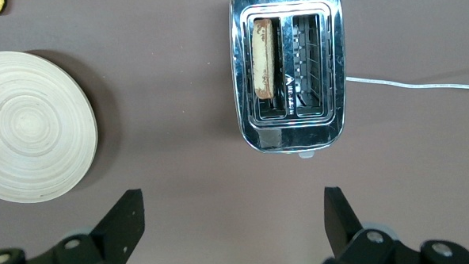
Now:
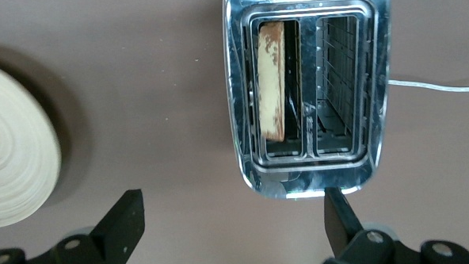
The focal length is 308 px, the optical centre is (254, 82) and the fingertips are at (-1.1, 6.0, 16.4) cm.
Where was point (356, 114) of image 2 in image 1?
[323, 84]
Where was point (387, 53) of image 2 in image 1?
[343, 40]
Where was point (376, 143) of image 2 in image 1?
[341, 107]
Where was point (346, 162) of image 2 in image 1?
[319, 123]
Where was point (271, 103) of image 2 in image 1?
[261, 67]
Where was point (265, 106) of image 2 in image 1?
[256, 69]
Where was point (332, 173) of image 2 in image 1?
[309, 130]
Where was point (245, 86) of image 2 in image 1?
[244, 63]
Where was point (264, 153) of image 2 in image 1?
[258, 114]
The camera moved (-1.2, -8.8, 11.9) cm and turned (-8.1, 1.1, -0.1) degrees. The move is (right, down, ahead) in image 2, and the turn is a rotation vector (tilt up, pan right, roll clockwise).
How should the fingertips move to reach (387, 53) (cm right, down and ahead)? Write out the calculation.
In image 1: (343, 40)
Lens distortion: small
Without the rotation = (343, 40) rotated by (8.1, -1.1, 0.1) degrees = (339, -5)
Shift in y = -5 − 53 = -58 px
Pixels from centre = -5 − 82 = -87 px
Depth = (focal length × move down − pixels from centre × move ahead) / shift = (308 × (-8.8) − (-87) × 11.9) / (-58) = (-2710.4 − (-1035.3)) / (-58) = -1675.1 / (-58) = 28.9 cm
Right of the camera ≈ 12.6 cm
Down from the camera ≈ -2.7 cm
Offset = (right, down, depth) − fingertips = (12.6, -2.7, 28.9) − (-1.1, 6.0, 16.4) = (13.7, -8.7, 12.5) cm
If I closed now, would that point be between the fingertips? no
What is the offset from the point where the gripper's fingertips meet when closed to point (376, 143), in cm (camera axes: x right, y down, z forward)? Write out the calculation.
In image 1: (341, 107)
Lens distortion: small
Without the rotation = (341, 107) rotated by (8.1, -1.1, 0.1) degrees = (335, 64)
Shift in y = 64 − 143 = -79 px
Pixels from centre = 64 − 82 = -18 px
Depth = (focal length × move down − pixels from centre × move ahead) / shift = (308 × (-8.8) − (-18) × 11.9) / (-79) = (-2710.4 − (-214.2)) / (-79) = -2496.2 / (-79) = 31.6 cm
Right of the camera ≈ 12.6 cm
Down from the camera ≈ 6.4 cm
Offset = (right, down, depth) − fingertips = (12.6, 6.4, 31.6) − (-1.1, 6.0, 16.4) = (13.7, 0.4, 15.2) cm
If I closed now, would that point be between the fingertips? no
